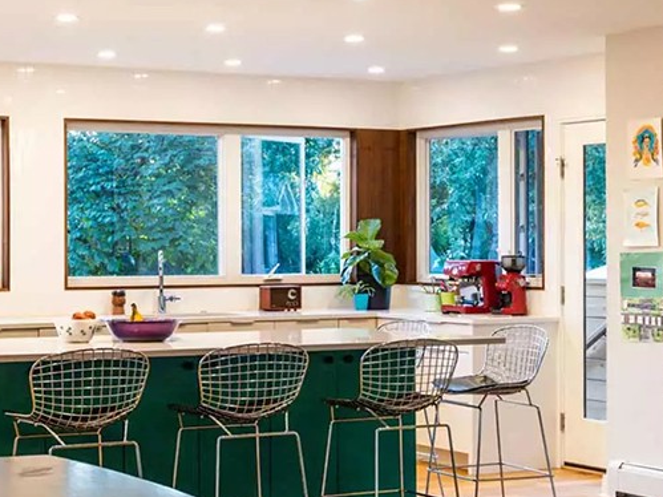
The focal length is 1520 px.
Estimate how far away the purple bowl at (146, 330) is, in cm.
664.8
